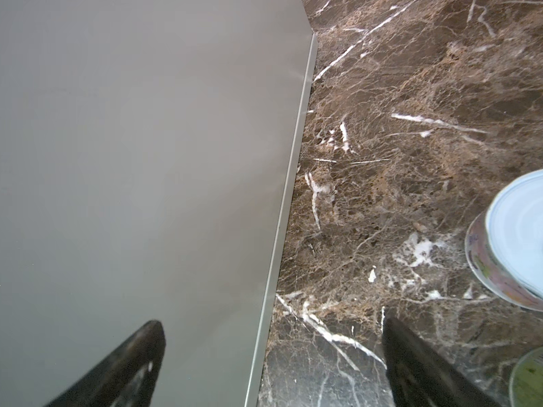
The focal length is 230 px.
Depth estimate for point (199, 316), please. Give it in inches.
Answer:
I'd say 6.5 in.
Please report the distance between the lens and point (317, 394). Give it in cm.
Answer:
Maybe 20.8 cm.
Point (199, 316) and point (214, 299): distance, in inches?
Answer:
That's roughly 0.6 in.
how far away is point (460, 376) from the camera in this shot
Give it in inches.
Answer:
Roughly 2.5 in.
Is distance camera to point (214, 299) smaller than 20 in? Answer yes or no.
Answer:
Yes
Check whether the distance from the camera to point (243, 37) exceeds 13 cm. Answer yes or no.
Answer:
Yes
